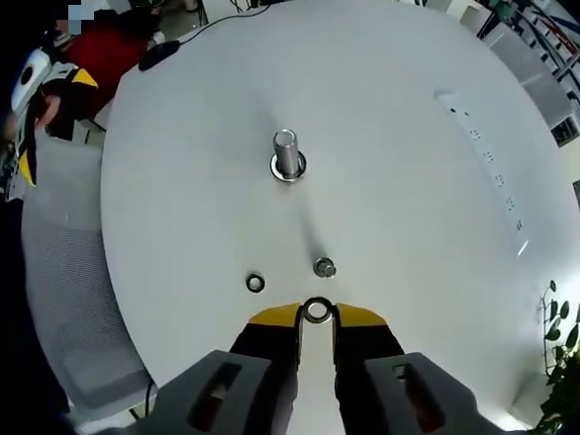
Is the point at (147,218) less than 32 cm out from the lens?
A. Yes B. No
A

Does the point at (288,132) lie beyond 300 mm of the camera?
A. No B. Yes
A

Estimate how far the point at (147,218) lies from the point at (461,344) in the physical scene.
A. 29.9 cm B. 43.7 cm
B

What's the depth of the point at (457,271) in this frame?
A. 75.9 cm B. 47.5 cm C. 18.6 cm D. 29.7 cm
C

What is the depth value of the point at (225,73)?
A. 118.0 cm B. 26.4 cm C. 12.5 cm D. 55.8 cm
B

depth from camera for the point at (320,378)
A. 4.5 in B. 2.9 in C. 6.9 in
C

